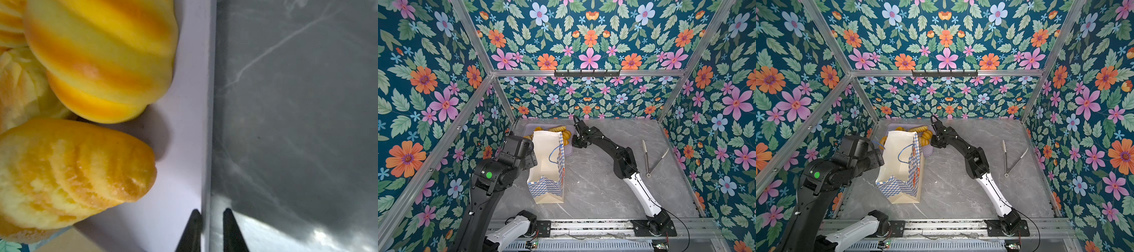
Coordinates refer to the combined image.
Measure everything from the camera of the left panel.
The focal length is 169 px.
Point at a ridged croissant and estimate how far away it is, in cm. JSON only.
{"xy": [63, 173], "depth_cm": 8.5}
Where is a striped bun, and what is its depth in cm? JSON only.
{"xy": [105, 53], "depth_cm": 6.8}
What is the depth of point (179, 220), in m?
0.12
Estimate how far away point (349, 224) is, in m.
0.07
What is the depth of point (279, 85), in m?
0.08
